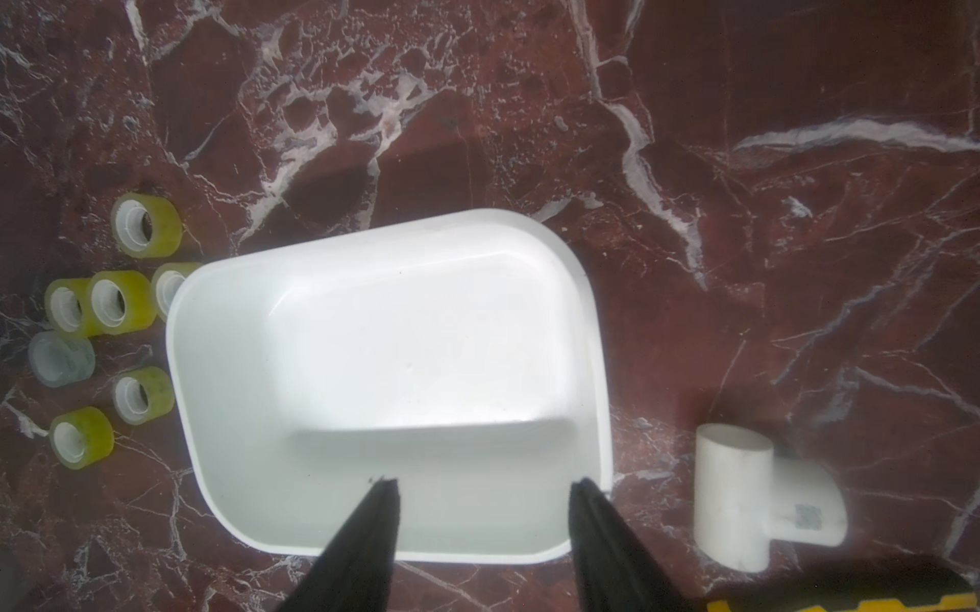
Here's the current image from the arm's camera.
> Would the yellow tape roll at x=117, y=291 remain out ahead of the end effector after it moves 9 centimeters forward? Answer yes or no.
yes
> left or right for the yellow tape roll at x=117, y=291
Left, that's it.
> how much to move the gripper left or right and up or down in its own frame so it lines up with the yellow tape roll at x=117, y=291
Move the gripper 31.1 centimeters to the left and 3.6 centimeters down.
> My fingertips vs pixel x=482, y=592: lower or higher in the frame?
In the frame, the fingertips appear higher than pixel x=482, y=592.
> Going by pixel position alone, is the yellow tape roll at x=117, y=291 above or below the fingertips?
The yellow tape roll at x=117, y=291 appears above the fingertips in the shot.
